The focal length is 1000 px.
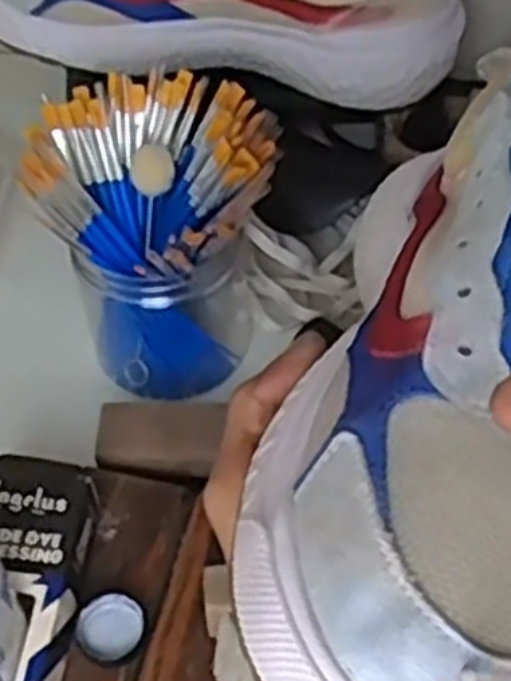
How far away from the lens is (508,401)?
16.8 cm

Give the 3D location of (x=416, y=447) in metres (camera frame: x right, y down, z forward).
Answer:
(0.039, 0.026, 0.240)

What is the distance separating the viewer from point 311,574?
0.736 feet

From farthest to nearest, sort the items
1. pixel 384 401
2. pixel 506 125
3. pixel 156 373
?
pixel 156 373 → pixel 506 125 → pixel 384 401

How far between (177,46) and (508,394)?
18.00 inches

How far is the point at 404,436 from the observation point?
0.243m

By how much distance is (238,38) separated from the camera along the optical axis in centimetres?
57.3

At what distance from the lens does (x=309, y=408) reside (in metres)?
0.284

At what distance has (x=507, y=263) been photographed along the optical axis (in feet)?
0.864

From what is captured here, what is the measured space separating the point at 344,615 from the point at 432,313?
0.086 m

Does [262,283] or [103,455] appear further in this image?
[262,283]

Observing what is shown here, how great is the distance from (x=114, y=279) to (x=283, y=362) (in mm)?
189

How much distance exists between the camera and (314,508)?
23.9cm

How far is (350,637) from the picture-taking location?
0.209 m

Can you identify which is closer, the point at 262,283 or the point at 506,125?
the point at 506,125

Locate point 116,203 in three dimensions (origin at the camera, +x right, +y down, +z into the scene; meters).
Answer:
(-0.070, -0.069, 0.509)

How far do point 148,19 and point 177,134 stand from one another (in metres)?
0.100

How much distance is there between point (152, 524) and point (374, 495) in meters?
0.247

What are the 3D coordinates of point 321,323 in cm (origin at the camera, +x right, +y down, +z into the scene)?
(3.7, -0.9, 56.4)

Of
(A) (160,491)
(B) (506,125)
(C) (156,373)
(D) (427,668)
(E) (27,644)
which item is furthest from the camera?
(C) (156,373)

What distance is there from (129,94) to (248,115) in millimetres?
66

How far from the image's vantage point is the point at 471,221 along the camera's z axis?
0.277 meters
